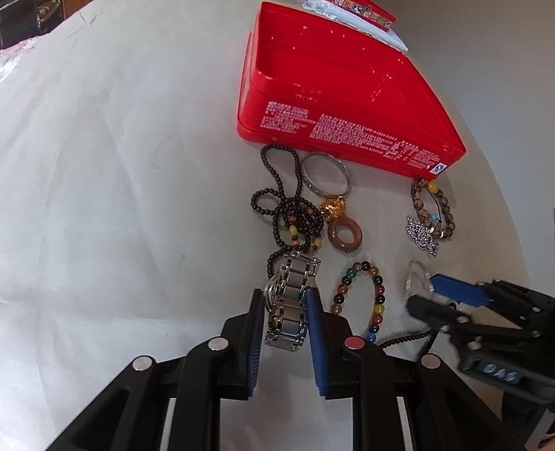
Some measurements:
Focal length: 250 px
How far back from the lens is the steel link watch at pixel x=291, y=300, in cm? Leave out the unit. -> 12.2
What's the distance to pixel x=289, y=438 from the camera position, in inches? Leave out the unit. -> 4.7
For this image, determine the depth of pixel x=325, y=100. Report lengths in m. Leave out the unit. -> 0.170
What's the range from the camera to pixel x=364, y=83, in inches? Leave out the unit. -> 13.1
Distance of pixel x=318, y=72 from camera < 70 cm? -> yes
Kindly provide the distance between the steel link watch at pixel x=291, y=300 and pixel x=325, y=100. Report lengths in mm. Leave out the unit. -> 143
